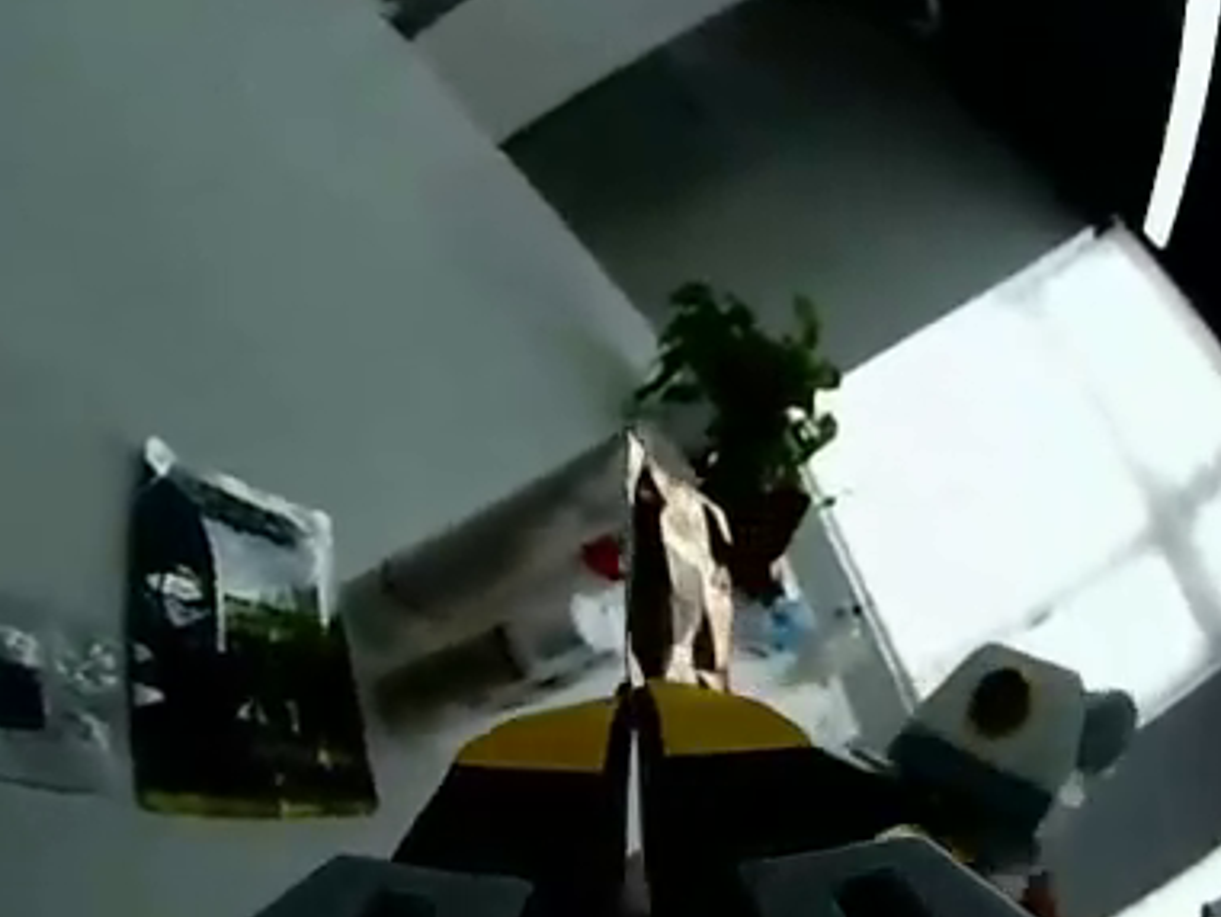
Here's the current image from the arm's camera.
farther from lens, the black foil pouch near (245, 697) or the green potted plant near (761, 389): green potted plant
